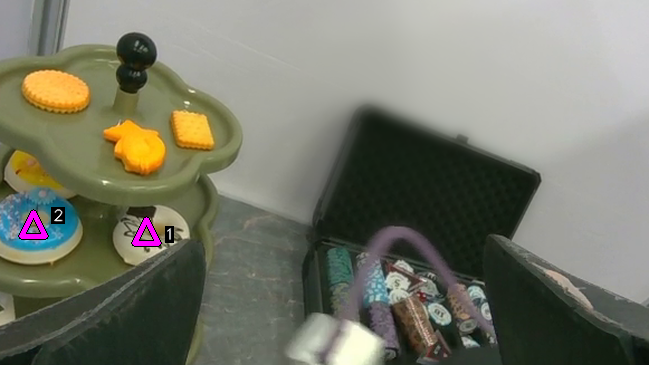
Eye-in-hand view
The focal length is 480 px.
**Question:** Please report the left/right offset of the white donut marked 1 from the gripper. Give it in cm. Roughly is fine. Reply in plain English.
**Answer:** The left-right offset of the white donut marked 1 with respect to the end effector is 18 centimetres to the left.

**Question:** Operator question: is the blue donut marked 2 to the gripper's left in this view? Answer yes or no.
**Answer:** Yes.

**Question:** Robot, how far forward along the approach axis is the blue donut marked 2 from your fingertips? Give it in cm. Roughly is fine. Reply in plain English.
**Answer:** In the pointing direction, the distance still to close between the jaws and the blue donut marked 2 is 15 centimetres.

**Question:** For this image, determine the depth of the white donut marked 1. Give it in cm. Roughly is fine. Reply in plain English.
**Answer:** From where the picture was taken, the white donut marked 1 is about 45 centimetres away.

